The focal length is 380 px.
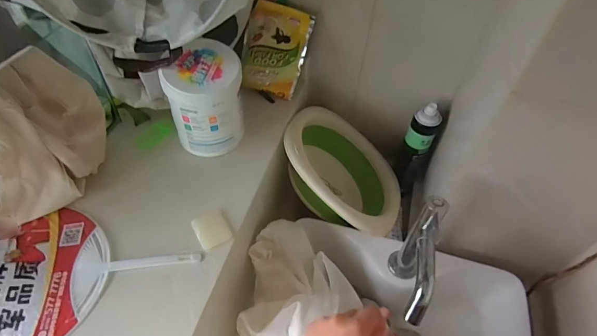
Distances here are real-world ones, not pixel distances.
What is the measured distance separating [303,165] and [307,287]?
0.187m

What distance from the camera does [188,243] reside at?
50.5 centimetres

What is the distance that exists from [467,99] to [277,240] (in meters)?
0.370

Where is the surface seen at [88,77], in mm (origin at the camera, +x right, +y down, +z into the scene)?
(-326, -140, 591)

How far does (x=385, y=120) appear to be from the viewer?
75.5 cm

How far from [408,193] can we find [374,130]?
14.7 cm

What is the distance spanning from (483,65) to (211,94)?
39.4cm

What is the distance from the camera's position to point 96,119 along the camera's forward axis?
54.7cm

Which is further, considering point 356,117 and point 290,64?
point 356,117

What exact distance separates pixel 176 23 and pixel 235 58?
89mm

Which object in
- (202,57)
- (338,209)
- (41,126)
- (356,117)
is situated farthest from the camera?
(356,117)

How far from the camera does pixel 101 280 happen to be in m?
0.465

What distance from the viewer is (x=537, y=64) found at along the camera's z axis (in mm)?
420

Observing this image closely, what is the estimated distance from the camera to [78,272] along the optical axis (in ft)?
1.550

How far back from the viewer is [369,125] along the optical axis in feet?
2.549

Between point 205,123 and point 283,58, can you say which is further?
point 283,58

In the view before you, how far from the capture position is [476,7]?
22.86 inches

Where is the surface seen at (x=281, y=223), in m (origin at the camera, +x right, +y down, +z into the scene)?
(-0.028, 0.090, 0.616)

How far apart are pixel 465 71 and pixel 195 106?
43.7 centimetres

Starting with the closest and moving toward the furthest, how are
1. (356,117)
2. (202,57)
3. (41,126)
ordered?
(41,126)
(202,57)
(356,117)

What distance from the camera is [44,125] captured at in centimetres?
47.9

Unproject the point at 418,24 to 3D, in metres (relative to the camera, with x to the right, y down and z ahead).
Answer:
(0.197, -0.236, 0.643)

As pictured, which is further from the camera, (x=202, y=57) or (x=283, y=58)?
(x=283, y=58)
